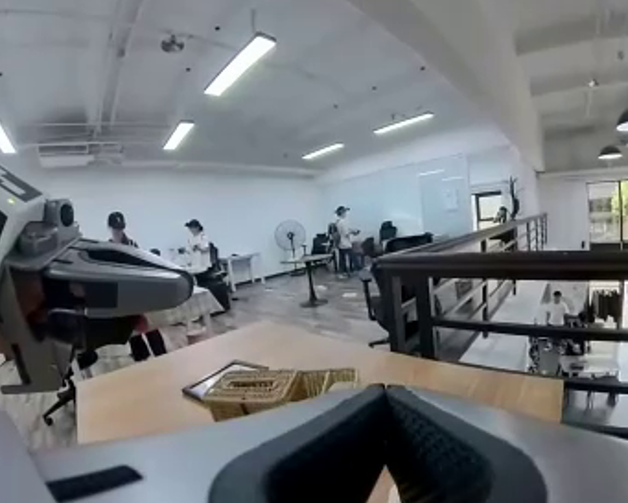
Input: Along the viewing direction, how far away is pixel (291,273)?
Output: The camera is 782 cm from pixel (291,273).
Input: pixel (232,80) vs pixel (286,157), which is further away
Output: Pixel (286,157) is more distant.
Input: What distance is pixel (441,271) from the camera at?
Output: Its depth is about 88 cm.
